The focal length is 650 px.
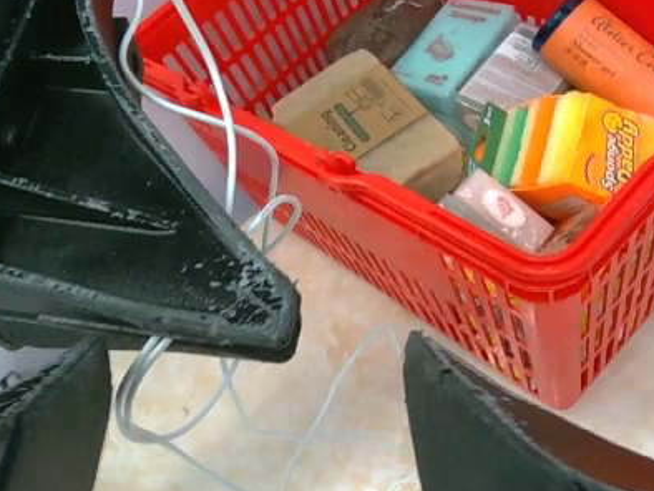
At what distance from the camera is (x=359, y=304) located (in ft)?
1.996

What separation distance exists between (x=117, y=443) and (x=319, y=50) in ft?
1.461

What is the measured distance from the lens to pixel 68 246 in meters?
0.142

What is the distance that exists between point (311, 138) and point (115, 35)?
35.7cm

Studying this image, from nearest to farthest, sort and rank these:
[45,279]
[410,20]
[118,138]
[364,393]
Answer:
1. [45,279]
2. [118,138]
3. [364,393]
4. [410,20]

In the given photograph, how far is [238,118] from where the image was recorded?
43.5 cm

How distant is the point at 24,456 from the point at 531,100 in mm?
495

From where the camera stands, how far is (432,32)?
0.613m

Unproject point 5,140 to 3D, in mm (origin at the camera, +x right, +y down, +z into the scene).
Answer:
(-76, -25, 148)

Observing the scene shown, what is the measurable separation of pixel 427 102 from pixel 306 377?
26.5 centimetres

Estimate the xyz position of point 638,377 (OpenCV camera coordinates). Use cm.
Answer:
(22.6, 9.7, 48.8)

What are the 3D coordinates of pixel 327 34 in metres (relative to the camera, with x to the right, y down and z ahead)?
(0.000, -0.221, 0.686)

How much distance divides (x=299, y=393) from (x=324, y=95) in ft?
0.846

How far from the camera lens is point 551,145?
0.477 metres

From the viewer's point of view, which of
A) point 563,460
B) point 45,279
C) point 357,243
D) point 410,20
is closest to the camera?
point 563,460

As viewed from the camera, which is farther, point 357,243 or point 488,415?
point 357,243

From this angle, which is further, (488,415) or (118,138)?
(118,138)

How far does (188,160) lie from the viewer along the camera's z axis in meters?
0.694

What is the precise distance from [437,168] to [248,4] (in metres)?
0.265

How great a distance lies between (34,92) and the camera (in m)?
0.158

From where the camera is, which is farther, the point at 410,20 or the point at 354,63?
the point at 410,20

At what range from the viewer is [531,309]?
340mm

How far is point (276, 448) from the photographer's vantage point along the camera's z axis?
54.4cm
